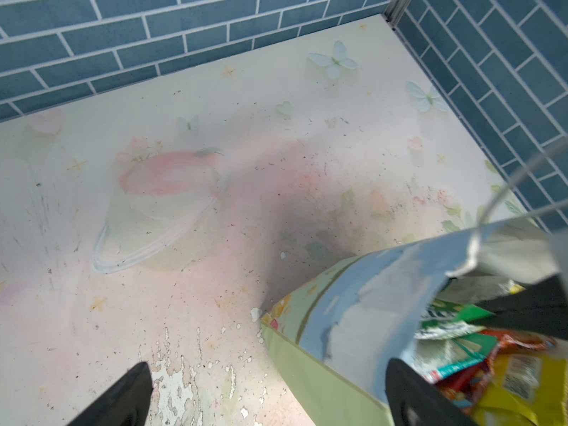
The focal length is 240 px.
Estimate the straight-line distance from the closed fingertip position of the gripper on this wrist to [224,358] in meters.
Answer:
0.292

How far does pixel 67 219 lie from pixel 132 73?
0.282m

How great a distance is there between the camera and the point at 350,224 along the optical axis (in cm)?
44.9

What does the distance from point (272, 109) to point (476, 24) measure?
1.624ft

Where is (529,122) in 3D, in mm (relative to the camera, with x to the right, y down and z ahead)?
(529, -182, 569)

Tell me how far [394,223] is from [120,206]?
48.5 cm

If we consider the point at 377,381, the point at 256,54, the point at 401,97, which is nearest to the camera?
the point at 377,381

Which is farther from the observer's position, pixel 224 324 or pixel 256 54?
pixel 256 54

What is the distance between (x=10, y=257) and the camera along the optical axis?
0.312 meters

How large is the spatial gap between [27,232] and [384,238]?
579 millimetres

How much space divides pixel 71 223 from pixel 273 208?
317 mm

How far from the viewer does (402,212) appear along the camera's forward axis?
484mm

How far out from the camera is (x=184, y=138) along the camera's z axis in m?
0.431

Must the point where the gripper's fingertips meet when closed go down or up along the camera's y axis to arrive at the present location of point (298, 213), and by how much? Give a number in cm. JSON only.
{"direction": "up", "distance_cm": 5.3}

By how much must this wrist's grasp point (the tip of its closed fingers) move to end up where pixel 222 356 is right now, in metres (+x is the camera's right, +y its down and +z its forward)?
(-0.085, 0.141, 0.241)

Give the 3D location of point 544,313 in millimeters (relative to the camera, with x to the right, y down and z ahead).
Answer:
(141, 52, 136)

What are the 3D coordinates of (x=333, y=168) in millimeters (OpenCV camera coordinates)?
(94, -78, 480)

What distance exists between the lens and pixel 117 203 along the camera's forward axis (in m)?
0.369

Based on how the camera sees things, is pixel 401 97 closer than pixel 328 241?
No

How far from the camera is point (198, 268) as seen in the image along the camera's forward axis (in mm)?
364

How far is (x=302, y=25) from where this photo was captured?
580mm

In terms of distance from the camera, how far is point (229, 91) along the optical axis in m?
0.486

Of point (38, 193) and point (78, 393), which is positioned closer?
point (78, 393)

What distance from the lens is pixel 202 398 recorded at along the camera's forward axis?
31.1cm

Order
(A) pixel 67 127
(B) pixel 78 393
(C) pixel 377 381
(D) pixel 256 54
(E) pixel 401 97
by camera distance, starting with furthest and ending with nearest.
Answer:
(E) pixel 401 97, (D) pixel 256 54, (A) pixel 67 127, (B) pixel 78 393, (C) pixel 377 381

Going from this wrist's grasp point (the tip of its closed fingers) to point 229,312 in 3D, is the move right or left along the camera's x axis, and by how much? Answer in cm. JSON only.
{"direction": "left", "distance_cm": 7.8}

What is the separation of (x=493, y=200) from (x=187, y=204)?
2.039 ft
